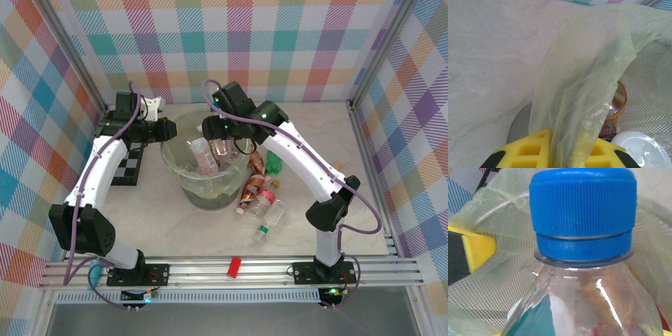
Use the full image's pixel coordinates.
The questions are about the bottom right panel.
From the gripper's perspective, how far above or below its aim is the blue cap at (582, 212)?
6.3 cm up
How far away does the blue cap at (582, 212) sit from the point where this was shot?
5.5 cm
